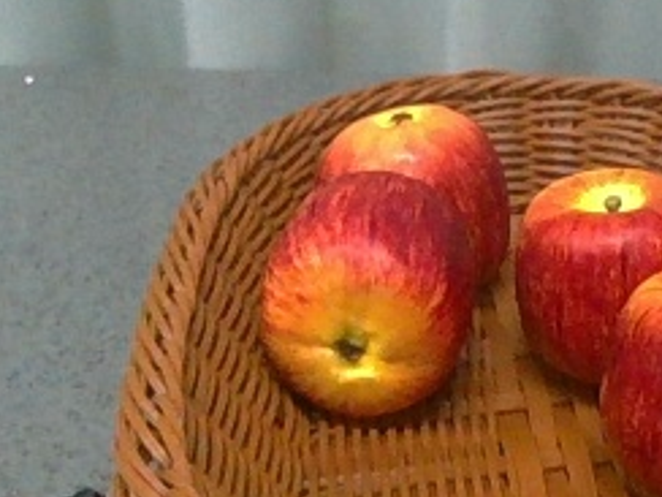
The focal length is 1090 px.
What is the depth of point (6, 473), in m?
0.34
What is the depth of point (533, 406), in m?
0.35
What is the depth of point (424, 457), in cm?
32.9
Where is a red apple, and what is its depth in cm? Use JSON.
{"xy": [367, 275], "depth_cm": 31.1}
